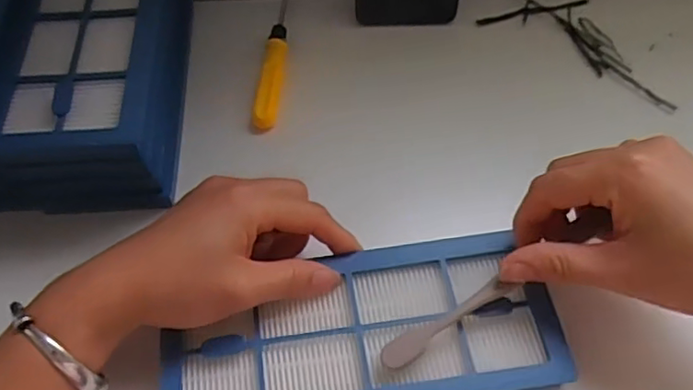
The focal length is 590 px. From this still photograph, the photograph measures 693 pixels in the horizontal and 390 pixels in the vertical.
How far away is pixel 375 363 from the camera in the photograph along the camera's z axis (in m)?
0.305

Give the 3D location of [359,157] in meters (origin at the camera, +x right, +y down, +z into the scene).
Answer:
(0.009, -0.027, 0.438)

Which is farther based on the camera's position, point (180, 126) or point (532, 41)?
point (532, 41)

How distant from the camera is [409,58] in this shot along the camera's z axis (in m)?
0.455

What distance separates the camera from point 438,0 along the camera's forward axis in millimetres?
445

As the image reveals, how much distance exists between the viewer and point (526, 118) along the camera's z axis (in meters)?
0.445

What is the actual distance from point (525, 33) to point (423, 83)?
0.083m

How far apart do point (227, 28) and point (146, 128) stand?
0.476 ft

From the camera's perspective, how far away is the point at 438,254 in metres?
0.337

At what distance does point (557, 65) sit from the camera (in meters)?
0.441

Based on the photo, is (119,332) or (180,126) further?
(180,126)

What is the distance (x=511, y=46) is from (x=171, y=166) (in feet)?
0.864

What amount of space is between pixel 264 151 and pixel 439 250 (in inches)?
5.76

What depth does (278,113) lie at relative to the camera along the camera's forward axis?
0.425m

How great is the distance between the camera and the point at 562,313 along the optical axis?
0.324 metres

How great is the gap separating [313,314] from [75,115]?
0.172 meters

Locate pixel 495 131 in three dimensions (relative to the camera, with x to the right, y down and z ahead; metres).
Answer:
(0.111, -0.047, 0.448)

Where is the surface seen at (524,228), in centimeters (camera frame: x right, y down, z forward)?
(9.4, 1.8, 31.8)

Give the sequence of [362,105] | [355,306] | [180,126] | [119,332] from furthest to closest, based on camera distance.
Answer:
[362,105]
[180,126]
[355,306]
[119,332]

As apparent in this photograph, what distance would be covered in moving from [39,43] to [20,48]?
18 millimetres

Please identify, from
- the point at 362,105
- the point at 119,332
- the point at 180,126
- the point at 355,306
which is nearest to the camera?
the point at 119,332

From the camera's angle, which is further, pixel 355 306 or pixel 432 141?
pixel 432 141

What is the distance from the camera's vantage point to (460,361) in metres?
0.306
